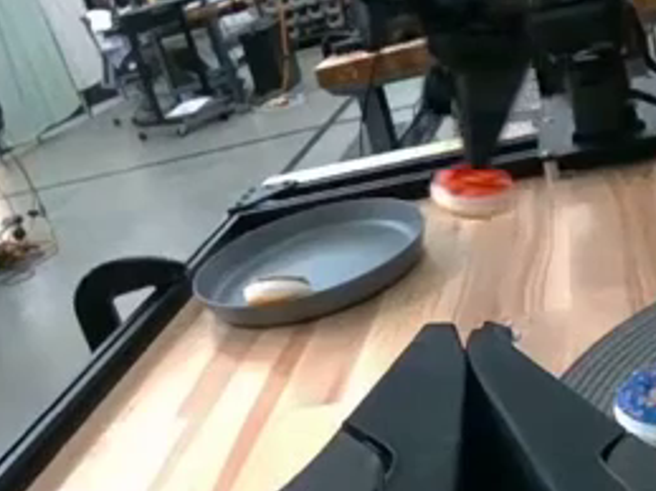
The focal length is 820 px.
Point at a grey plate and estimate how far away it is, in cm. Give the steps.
Position in the image: (348, 244)
Edges: (200, 300), (424, 226)
Span in the image = sqrt((424 - 200)^2 + (300 - 226)^2) = 236 px
Physical span: about 19.7 cm
Depth = focal length * physical span / span in the image = 820 * 19.7 / 236 = 68.4 cm
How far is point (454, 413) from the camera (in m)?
0.078
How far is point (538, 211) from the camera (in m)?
0.692
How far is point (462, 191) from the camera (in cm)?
61.3
